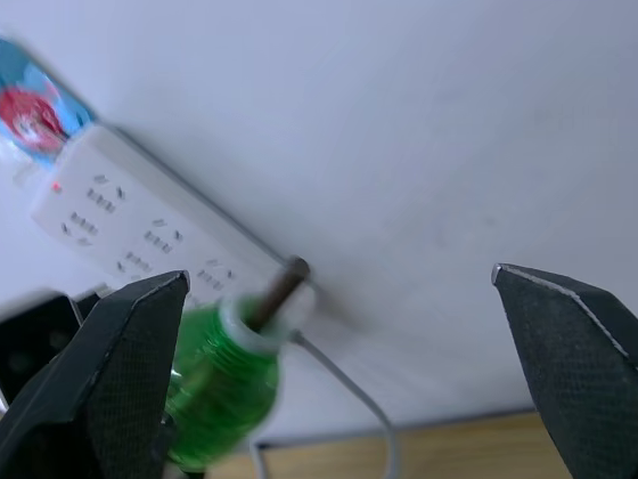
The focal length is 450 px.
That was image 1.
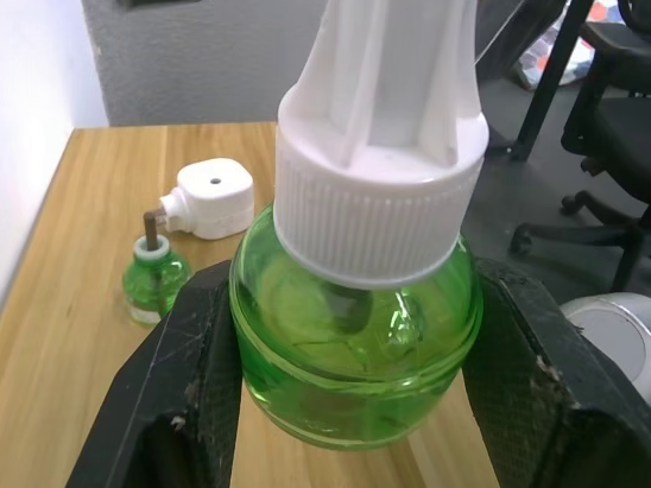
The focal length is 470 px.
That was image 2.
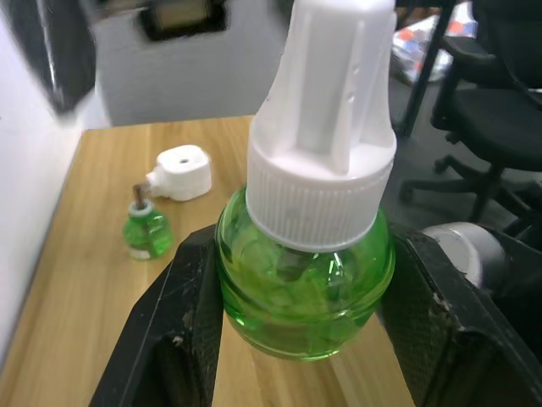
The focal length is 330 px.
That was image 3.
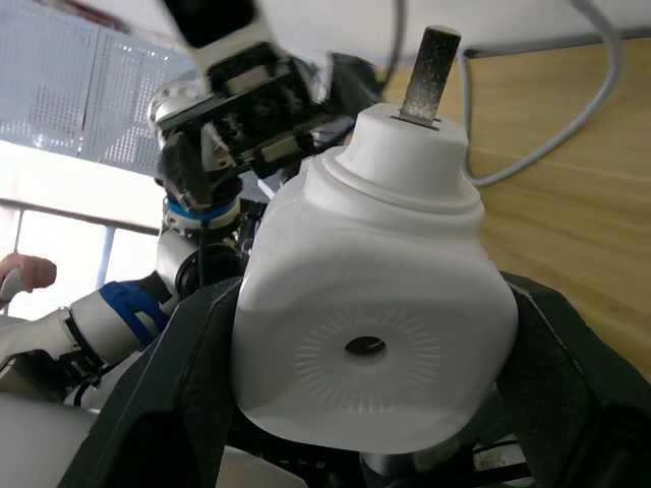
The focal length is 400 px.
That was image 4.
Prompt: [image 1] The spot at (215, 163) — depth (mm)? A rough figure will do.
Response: 276 mm.

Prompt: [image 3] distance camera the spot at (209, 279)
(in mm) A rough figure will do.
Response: 70 mm.

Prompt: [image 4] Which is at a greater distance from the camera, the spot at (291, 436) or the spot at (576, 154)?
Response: The spot at (576, 154).

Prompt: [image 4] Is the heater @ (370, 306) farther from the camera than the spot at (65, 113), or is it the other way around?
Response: The spot at (65, 113).

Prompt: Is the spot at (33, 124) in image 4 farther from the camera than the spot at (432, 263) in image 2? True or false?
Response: True.

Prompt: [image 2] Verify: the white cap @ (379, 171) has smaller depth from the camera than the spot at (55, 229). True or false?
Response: True.

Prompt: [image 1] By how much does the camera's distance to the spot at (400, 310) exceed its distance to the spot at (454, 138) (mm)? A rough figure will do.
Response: 103 mm.

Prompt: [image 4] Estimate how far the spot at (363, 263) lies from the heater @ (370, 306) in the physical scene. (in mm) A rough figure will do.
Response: 10 mm.

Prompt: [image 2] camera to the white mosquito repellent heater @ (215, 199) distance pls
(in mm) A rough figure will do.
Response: 338 mm.

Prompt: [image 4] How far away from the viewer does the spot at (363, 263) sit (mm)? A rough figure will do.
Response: 70 mm.

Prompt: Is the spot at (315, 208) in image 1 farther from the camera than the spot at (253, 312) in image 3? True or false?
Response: True.

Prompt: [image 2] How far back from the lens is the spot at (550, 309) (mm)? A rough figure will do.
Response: 71 mm.

